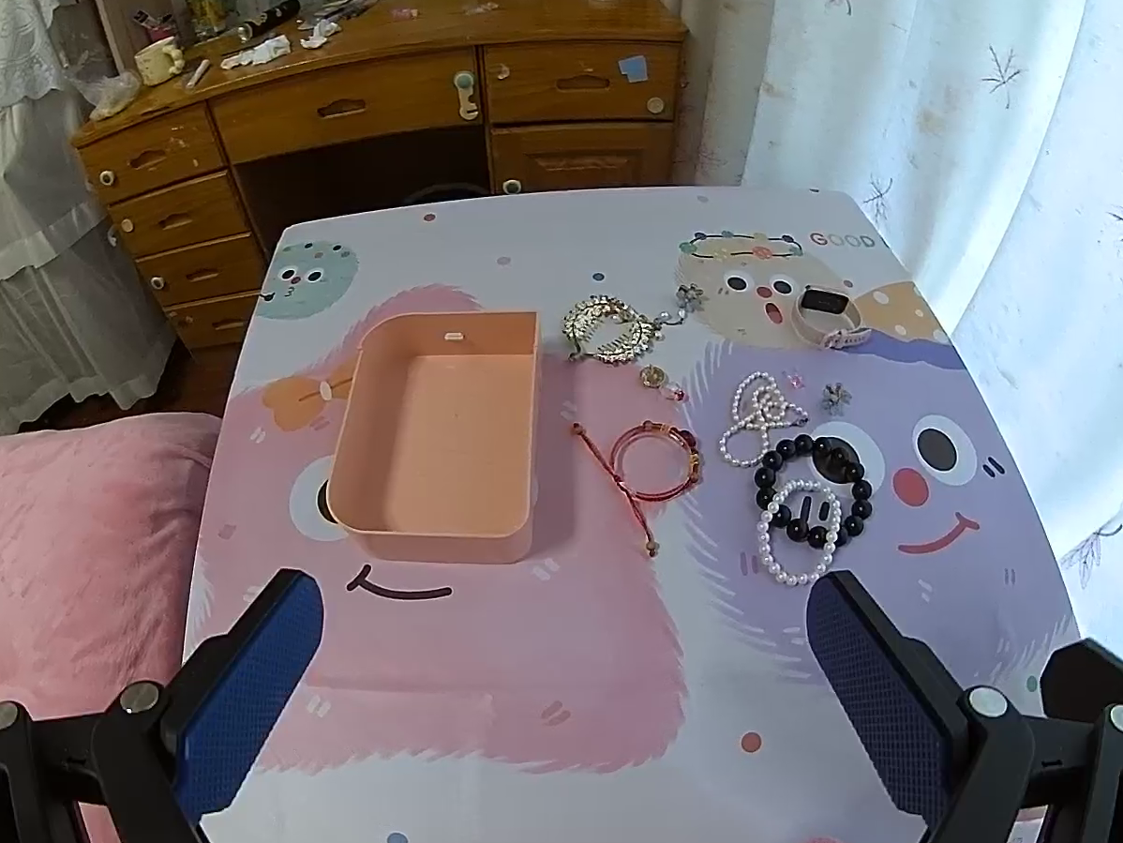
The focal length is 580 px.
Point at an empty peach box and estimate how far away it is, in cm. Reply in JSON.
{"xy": [441, 433], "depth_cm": 41.1}
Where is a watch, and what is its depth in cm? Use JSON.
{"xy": [825, 319], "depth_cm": 47.8}
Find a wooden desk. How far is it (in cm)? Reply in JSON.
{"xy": [411, 87], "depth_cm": 82.8}
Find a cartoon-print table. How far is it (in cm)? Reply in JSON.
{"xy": [544, 677], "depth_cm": 31.3}
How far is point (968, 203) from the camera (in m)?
0.41
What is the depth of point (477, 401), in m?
0.43
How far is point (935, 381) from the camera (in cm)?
43.7
